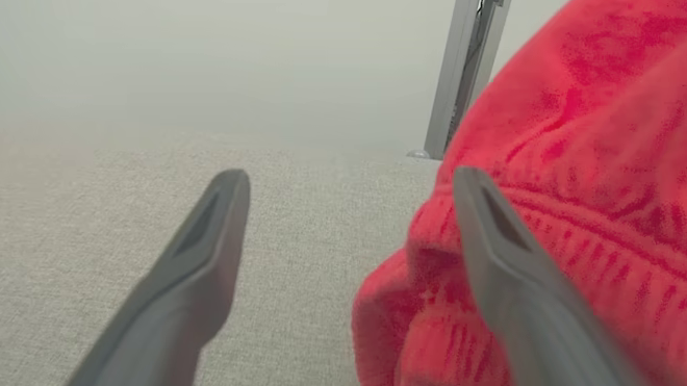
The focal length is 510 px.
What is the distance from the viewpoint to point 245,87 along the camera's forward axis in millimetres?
725

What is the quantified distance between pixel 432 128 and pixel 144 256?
51.9 centimetres

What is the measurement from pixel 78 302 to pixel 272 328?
3.86 inches

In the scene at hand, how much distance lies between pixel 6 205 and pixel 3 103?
55.7cm

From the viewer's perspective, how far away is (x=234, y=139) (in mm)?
452

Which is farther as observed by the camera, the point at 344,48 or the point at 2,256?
the point at 344,48

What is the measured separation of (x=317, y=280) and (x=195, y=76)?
0.52 m

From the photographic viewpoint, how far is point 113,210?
1.088ft

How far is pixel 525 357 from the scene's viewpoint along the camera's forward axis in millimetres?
73

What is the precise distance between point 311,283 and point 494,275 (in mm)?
215

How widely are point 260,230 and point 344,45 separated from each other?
1.377ft

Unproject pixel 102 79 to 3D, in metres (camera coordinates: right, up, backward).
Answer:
(-0.349, 0.165, -0.738)

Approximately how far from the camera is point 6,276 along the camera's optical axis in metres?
0.27

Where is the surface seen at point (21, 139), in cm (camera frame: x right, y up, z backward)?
(-25.9, 4.3, -41.4)

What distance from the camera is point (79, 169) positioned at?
0.38 metres

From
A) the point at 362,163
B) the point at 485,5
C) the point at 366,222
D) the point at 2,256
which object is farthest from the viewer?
the point at 485,5

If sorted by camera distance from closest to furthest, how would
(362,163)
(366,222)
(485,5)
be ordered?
(366,222), (362,163), (485,5)

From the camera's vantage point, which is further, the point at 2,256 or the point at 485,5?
the point at 485,5

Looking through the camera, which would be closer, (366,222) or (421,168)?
(366,222)

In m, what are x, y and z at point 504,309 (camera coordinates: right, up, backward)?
(0.025, -0.018, -0.080)

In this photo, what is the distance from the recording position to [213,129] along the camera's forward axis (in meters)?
0.76

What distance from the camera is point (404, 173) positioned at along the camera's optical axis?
1.403ft

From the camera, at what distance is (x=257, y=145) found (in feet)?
1.48
